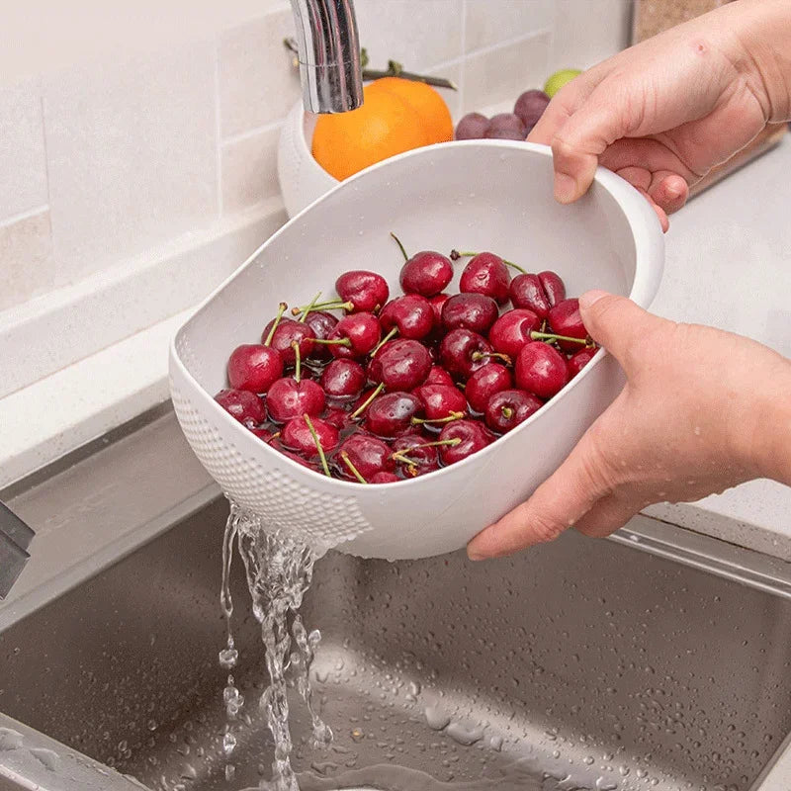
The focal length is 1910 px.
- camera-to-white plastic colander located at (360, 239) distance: 89 cm
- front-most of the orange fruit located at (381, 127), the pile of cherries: The pile of cherries
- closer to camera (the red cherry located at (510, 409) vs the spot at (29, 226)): The red cherry located at (510, 409)
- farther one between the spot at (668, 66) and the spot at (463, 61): The spot at (463, 61)
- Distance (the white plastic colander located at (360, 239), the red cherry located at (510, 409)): 14 cm
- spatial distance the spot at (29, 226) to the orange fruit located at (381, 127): 20 cm
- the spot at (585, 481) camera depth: 79 cm
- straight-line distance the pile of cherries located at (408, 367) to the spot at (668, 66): 20 cm
